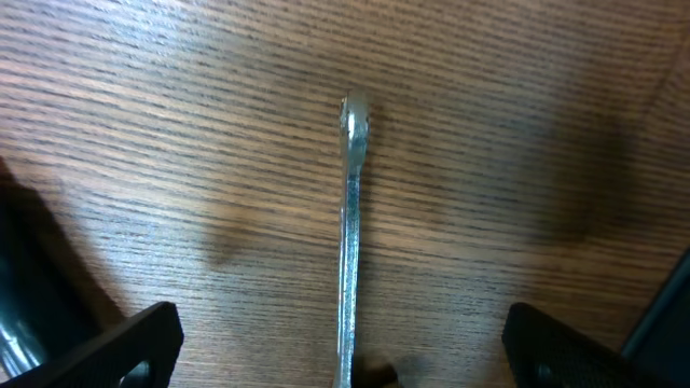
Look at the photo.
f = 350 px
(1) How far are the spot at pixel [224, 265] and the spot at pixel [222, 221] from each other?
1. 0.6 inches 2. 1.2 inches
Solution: 1
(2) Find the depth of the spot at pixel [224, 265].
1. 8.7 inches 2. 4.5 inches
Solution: 2
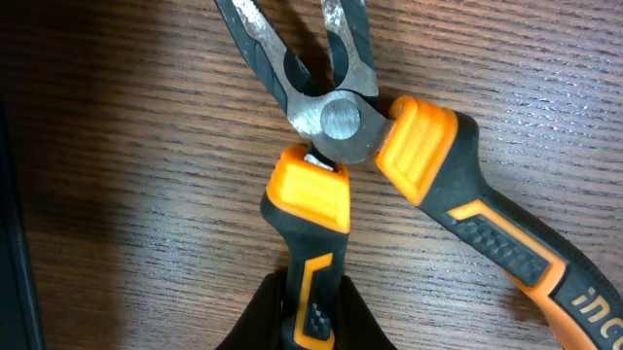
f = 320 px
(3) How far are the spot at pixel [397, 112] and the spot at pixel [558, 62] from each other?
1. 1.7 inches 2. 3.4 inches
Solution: 1
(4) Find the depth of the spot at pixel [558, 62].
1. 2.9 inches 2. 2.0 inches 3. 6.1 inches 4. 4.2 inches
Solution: 1
